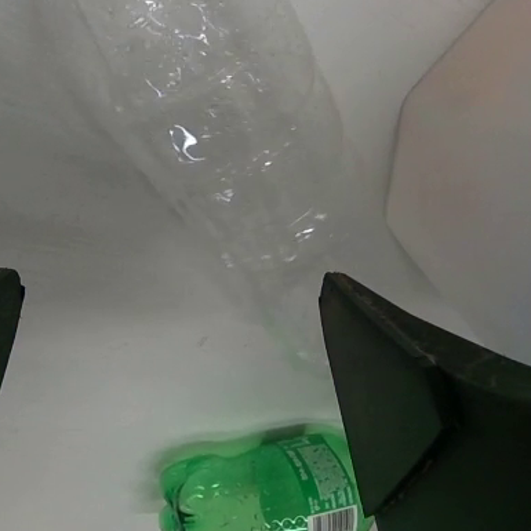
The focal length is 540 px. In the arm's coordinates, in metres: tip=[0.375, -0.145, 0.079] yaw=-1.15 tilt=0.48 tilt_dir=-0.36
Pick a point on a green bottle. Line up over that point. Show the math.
Green bottle: pixel (262, 491)
Spot straight below the gripper: (113, 181)
Offset right in the picture ≈ 0.060 m
Offset up in the picture ≈ -0.181 m
Picture right, in the arm's axes = (cos(yaw), sin(yaw)) = (cos(-1.15), sin(-1.15)) = (0.408, -0.913)
Picture up, in the arm's axes = (-sin(yaw), cos(yaw)) = (0.913, 0.408)
Move = offset right × picture right + offset up × picture up = 0.060 × (0.408, -0.913) + (-0.181) × (0.913, 0.408) = (-0.141, -0.129) m
Goal = tip + move = (0.375, -0.145) + (-0.141, -0.129) = (0.234, -0.274) m
Distance to move = √((-0.141)² + (-0.129)²) = 0.191 m
Lined up before moving (within 0.02 m)? 0.191 ≥ 0.02, so no
